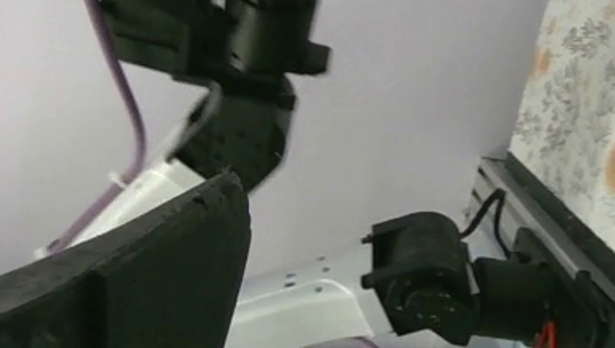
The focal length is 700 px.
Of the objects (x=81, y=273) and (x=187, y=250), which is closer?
(x=81, y=273)

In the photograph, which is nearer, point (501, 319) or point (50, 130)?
point (501, 319)

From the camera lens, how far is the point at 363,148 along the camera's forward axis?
843mm

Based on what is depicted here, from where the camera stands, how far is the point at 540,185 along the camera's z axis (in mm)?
630

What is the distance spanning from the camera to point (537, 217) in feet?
1.987

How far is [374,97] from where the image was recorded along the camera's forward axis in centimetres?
82.4

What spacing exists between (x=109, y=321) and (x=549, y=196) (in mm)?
558

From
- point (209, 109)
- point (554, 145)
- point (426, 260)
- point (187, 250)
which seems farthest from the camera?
point (554, 145)

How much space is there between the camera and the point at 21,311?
0.277 ft

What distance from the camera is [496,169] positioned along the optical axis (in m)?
0.776

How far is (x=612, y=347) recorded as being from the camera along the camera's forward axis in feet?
1.455

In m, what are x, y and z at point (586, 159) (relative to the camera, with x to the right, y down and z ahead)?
(0.226, -0.010, 0.535)

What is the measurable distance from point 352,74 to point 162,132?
0.222 m

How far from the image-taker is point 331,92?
2.698 feet

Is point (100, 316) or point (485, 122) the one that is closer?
point (100, 316)

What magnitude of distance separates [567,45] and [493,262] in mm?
225

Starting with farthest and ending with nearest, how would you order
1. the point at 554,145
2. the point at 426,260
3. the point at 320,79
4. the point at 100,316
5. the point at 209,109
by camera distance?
1. the point at 320,79
2. the point at 554,145
3. the point at 426,260
4. the point at 209,109
5. the point at 100,316

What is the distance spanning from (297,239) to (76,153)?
0.876 feet

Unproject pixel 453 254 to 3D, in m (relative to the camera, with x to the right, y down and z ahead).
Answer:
(0.110, 0.060, 0.518)

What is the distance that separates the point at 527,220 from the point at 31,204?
554 millimetres

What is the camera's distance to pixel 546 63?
66.4cm

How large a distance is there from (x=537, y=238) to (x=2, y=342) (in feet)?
1.888

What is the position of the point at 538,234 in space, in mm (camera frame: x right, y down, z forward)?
(204, 55, 596)
